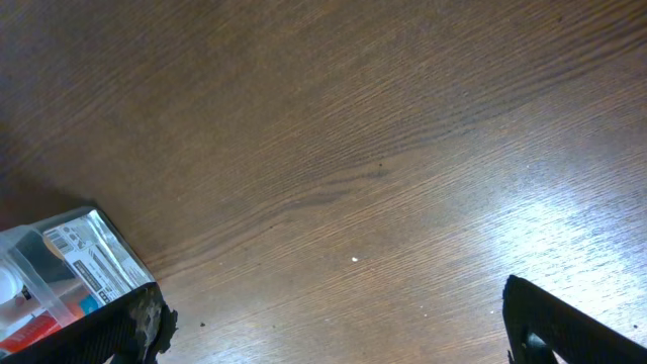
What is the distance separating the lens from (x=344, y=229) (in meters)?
0.30

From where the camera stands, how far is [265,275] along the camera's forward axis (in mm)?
320

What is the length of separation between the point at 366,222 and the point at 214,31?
0.671ft

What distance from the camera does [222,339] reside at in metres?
0.35

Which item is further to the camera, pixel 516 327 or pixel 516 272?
pixel 516 272

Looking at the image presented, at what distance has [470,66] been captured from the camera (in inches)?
9.70

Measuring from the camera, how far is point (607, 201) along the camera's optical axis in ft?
0.85

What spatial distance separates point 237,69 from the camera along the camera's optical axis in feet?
0.89

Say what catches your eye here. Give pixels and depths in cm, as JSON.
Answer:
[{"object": "small labelled box", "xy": [87, 252], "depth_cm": 28.9}]

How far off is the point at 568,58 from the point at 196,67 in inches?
11.33

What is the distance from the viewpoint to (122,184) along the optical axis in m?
0.32

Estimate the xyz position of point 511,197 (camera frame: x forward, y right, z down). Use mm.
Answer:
(268, 157, 14)

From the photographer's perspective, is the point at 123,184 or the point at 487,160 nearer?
the point at 487,160

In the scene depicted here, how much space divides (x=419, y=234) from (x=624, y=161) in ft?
0.54

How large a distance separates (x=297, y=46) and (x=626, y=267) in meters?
0.33

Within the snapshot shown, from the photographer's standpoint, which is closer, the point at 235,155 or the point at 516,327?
the point at 516,327

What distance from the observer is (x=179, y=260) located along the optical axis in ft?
1.08

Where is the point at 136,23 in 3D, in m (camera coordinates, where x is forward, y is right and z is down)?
(0.272, -0.154, -0.132)
